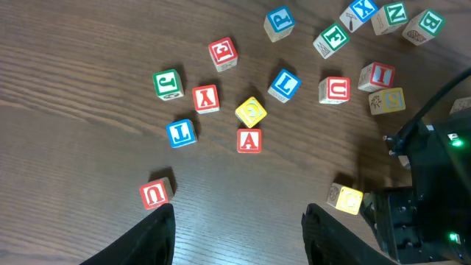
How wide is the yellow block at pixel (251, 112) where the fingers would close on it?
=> 3.2cm
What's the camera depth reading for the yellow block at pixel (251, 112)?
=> 30.6cm
